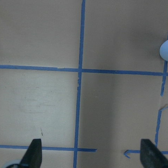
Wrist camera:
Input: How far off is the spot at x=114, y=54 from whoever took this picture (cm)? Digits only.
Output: 45.8
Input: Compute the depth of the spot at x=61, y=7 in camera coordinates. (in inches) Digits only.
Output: 17.1
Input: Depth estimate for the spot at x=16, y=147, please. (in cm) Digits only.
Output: 48.0
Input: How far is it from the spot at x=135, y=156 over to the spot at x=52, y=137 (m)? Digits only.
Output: 0.259
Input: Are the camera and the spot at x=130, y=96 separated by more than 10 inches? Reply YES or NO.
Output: YES.
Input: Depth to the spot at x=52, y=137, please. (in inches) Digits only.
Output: 18.9
